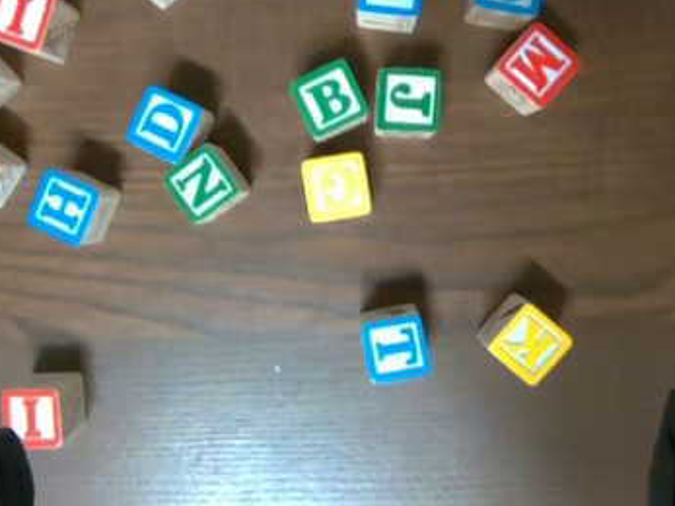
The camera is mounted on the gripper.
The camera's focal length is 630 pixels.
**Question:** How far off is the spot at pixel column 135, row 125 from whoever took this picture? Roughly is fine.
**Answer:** I'd estimate 31 centimeters.

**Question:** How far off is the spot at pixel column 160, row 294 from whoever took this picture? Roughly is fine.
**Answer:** I'd estimate 34 centimeters.

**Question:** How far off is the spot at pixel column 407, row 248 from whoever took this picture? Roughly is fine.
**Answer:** I'd estimate 34 centimeters.

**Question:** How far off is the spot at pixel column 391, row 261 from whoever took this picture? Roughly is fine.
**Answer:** I'd estimate 34 centimeters.

